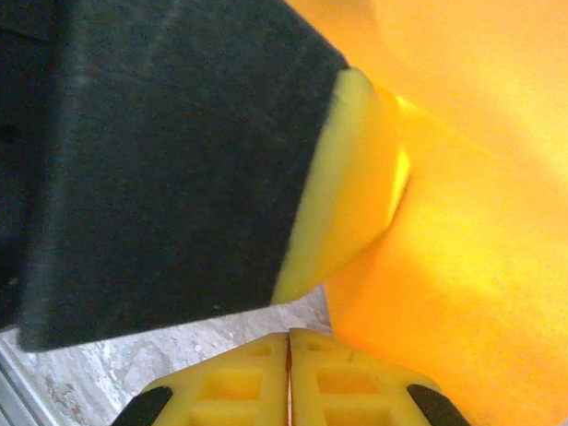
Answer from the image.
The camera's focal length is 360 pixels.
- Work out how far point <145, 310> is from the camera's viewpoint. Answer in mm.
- The camera is 48 mm from point <145, 310>.
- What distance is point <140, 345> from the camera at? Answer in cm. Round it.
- 14 cm from the camera.
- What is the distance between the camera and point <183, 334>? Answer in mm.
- 127 mm from the camera.
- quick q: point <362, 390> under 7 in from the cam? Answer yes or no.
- yes
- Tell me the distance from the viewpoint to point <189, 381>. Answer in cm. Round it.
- The camera is 7 cm from point <189, 381>.
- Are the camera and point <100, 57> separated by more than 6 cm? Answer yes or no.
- no
